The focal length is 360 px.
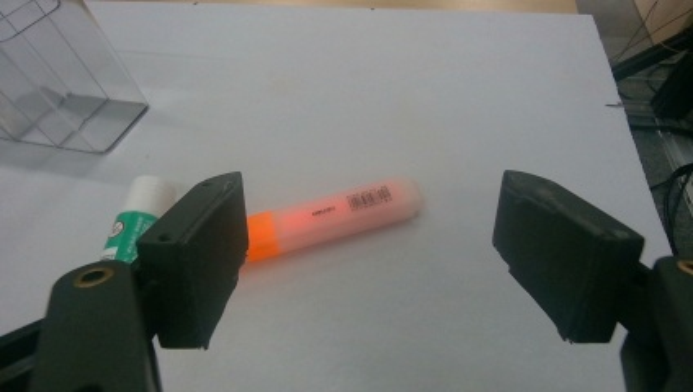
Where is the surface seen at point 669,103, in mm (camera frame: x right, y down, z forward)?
(978, -279, 1069)

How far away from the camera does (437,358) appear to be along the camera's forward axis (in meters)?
0.155

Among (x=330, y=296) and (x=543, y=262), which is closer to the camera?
(x=543, y=262)

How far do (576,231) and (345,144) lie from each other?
18.1cm

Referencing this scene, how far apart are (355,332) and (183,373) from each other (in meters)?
0.080

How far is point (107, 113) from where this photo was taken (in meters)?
0.257

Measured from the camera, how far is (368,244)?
7.61 inches

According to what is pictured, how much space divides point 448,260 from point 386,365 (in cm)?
6.1

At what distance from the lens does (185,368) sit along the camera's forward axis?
16.1 cm

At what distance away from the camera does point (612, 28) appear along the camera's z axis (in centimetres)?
148.5

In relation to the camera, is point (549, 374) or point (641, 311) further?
point (549, 374)

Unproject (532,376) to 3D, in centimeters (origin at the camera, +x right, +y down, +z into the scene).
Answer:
(7.8, 7.6, 14.8)

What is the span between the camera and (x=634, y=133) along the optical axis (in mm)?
1085

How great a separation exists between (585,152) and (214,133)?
25.0cm

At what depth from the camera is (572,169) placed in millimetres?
213

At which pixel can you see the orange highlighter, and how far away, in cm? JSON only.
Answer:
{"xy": [335, 216], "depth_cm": 18.7}

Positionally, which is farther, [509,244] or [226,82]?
[226,82]

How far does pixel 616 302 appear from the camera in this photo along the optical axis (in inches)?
2.78
